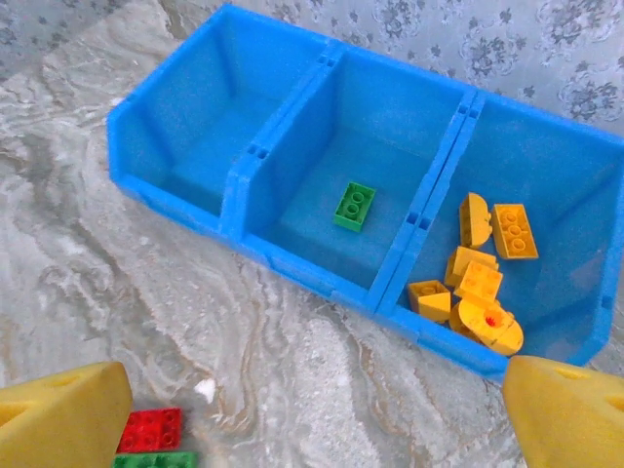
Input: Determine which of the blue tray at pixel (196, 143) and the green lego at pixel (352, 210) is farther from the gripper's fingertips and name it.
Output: the blue tray
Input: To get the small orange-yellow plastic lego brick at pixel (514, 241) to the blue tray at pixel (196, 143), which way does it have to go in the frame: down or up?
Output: up
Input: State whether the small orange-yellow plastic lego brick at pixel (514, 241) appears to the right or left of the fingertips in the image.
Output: right
